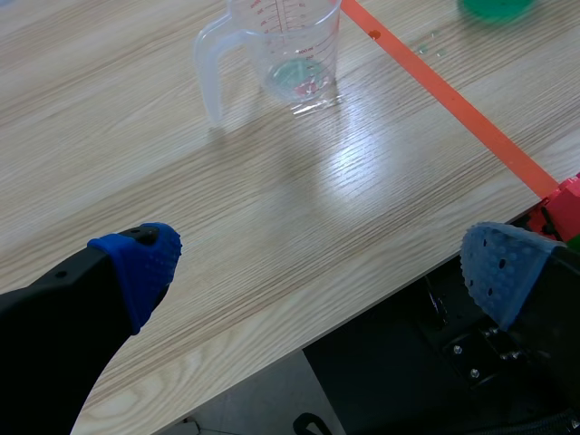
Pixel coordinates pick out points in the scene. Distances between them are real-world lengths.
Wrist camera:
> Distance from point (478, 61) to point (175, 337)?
My estimate is 352 millimetres.
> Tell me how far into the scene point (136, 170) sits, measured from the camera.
Somewhere near 329 millimetres.
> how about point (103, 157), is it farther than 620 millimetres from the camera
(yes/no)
No.
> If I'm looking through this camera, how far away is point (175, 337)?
I'd estimate 260 millimetres.
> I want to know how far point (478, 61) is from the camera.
Close to 324 millimetres.
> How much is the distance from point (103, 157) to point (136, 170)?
I get 43 millimetres.
